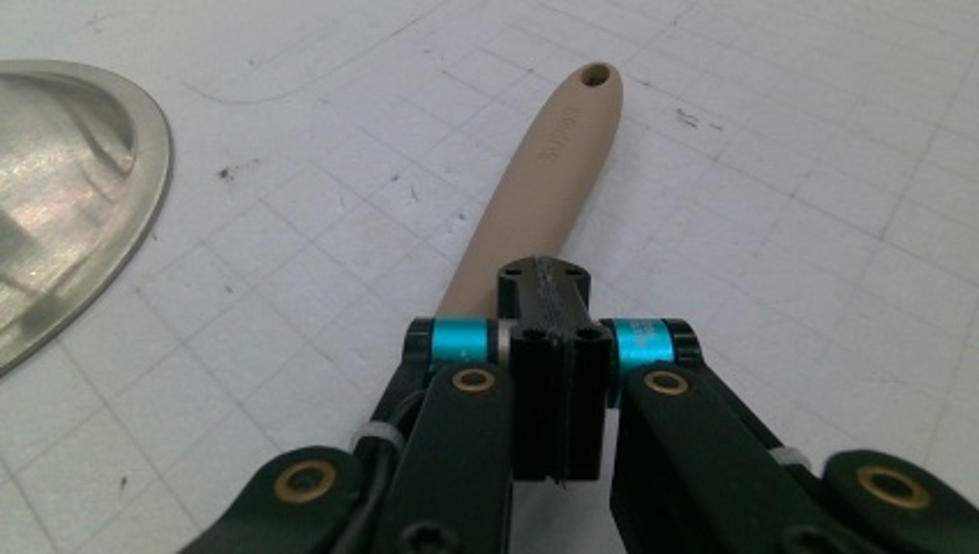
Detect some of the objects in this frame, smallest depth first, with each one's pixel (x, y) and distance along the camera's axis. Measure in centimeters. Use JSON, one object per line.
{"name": "beige plastic spatula", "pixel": [559, 158], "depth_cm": 13.7}
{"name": "silver metal bowl", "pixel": [86, 153], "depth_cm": 15.0}

